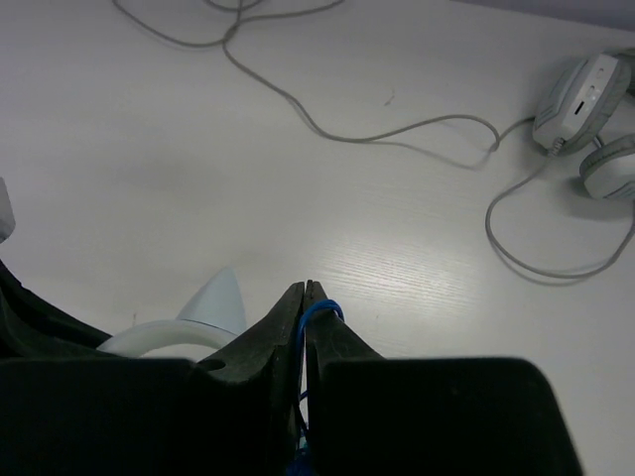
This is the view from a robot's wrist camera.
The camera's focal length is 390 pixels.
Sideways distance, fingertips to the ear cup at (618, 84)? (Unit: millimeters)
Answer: 308 right
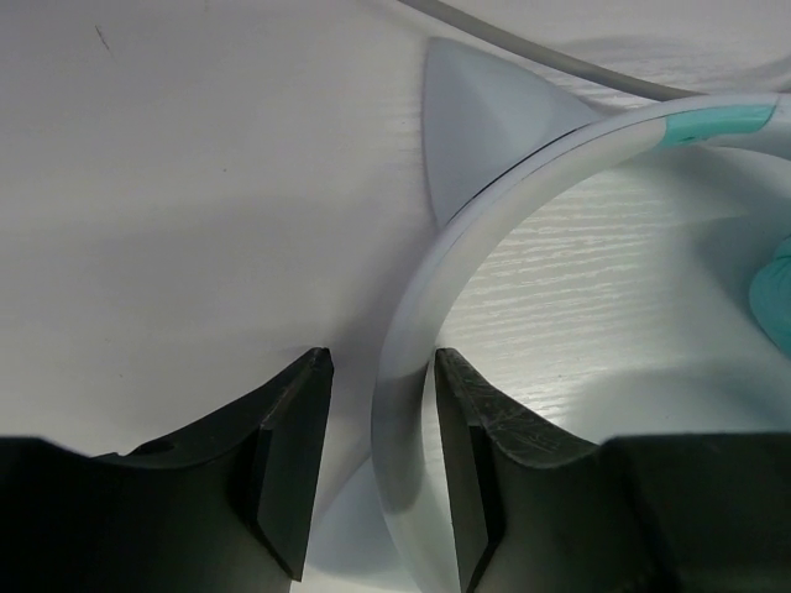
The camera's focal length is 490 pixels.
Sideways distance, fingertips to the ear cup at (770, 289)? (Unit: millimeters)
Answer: 118 right
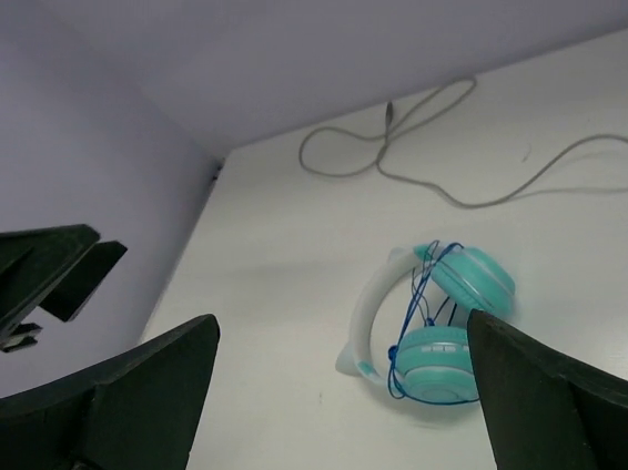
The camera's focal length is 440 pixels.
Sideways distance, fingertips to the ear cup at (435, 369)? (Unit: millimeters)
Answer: 74 right
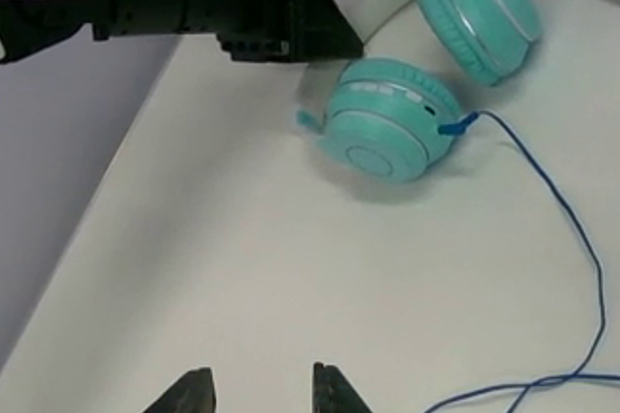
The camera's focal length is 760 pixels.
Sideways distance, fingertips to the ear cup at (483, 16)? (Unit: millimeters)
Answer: 122 right
